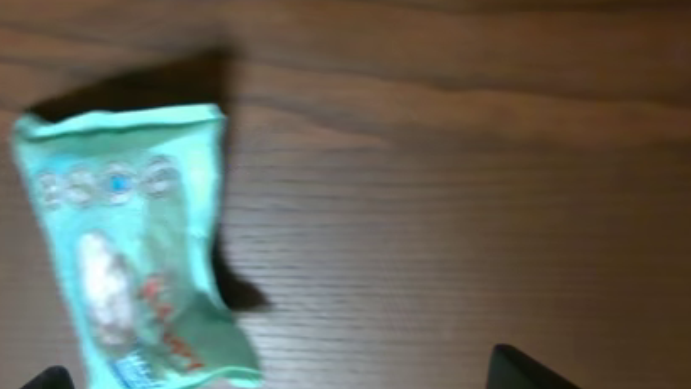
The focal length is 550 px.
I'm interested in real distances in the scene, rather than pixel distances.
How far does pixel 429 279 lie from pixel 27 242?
0.532 ft

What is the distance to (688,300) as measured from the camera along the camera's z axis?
0.232m

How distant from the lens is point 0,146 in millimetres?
194

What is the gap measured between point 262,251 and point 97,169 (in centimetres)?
7.2

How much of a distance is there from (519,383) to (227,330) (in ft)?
0.446

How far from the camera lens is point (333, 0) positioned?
189 mm

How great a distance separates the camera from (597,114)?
0.681ft

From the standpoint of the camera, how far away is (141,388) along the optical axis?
0.186 m

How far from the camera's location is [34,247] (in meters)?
0.206

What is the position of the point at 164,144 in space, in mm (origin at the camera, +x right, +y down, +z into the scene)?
(-58, -16, 169)

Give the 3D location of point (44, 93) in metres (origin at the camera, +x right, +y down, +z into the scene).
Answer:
(-0.111, -0.037, 0.190)

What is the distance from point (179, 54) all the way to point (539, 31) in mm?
124

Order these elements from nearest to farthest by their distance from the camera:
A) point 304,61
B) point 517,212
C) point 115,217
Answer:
point 115,217
point 304,61
point 517,212

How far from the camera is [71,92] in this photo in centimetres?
19.0

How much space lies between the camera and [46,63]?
0.187m

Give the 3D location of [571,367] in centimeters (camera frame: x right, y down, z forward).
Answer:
(9.2, 7.2, 23.9)

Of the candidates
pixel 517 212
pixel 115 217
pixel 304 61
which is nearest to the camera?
pixel 115 217

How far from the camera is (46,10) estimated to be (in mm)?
182

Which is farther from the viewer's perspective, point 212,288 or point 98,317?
point 212,288

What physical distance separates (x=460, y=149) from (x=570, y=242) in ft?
0.188

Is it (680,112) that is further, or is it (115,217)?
(680,112)

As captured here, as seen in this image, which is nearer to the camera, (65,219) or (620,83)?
(65,219)

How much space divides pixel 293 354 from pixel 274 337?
0.037ft
